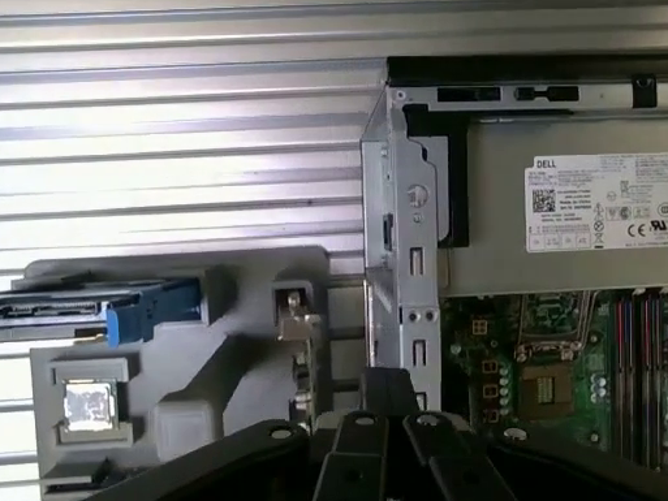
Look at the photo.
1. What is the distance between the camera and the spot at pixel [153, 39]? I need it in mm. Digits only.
369
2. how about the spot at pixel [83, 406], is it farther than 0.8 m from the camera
No
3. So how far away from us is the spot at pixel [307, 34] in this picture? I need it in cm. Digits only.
37
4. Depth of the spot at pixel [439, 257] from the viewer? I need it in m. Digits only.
0.22
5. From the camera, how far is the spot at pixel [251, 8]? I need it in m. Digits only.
0.37
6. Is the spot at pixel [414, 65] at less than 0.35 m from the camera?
Yes
